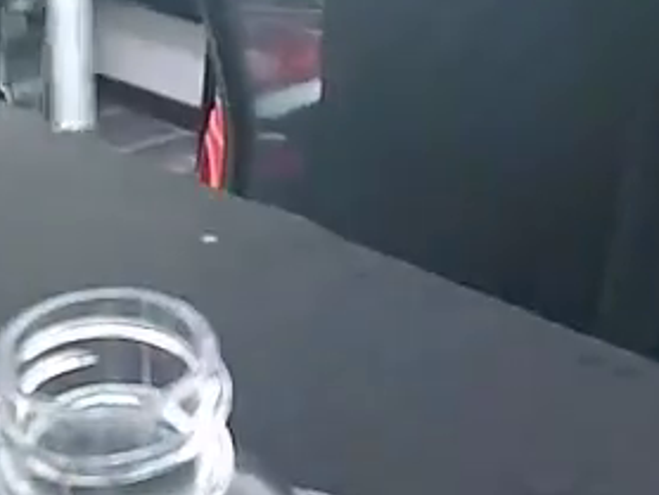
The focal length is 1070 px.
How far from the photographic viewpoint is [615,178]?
772 mm

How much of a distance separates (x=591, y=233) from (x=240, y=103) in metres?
0.299

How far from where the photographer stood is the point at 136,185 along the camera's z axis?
57.6 cm

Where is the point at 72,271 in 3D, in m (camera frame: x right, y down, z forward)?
(-0.117, 0.010, 0.484)

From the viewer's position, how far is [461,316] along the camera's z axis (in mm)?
483

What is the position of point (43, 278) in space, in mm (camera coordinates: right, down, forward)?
(-128, 13, 474)

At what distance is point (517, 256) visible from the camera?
32.88 inches

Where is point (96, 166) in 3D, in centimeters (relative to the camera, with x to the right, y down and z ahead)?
(-12.9, -4.5, 59.3)

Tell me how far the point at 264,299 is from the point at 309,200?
459 mm

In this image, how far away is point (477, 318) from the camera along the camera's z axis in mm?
482

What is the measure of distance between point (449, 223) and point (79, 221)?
15.48 inches

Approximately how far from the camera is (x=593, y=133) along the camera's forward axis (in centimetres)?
76.7

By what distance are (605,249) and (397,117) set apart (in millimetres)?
183

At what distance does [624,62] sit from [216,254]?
0.349 m

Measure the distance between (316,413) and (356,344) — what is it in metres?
0.056

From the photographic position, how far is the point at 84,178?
575 mm

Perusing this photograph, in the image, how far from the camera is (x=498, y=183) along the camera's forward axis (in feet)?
2.697

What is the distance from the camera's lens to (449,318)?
1.573ft
